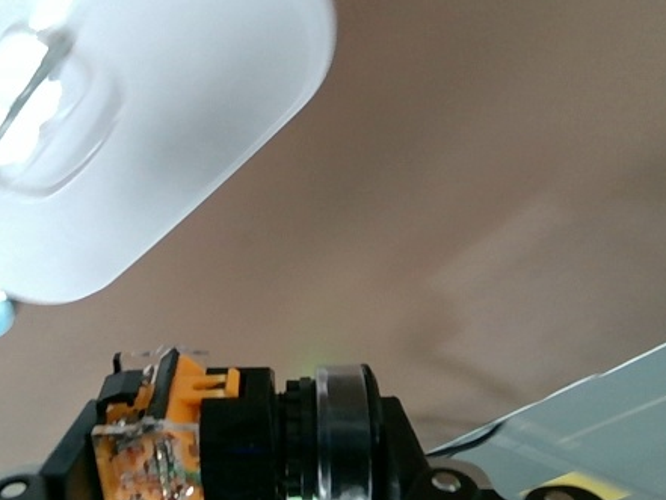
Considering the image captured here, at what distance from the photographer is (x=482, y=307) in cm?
71.5

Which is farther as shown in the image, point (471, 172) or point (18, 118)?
point (471, 172)

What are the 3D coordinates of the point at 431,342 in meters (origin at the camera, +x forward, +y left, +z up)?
(0.768, -0.123, -0.116)

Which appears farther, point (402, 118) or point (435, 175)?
point (435, 175)

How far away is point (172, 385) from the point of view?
0.138 meters

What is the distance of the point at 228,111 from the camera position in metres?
0.321

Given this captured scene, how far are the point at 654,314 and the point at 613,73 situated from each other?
14.57 inches

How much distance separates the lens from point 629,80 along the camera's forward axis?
1.599 feet

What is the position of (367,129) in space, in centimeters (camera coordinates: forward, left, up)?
(51.5, -3.0, 10.7)

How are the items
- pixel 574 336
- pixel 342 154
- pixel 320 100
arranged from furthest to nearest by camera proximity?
pixel 574 336, pixel 342 154, pixel 320 100

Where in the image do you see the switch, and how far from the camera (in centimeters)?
[192, 452], 12.9 centimeters

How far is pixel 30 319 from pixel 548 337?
0.654 meters

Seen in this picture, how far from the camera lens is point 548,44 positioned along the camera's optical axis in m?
0.460

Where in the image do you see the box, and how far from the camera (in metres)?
(53, 68), 0.297 metres

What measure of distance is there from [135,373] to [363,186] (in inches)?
17.28

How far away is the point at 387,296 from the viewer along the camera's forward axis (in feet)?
2.278

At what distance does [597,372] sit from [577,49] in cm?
51.6

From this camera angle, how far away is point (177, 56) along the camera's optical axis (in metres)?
0.295

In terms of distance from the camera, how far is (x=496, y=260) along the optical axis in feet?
2.141
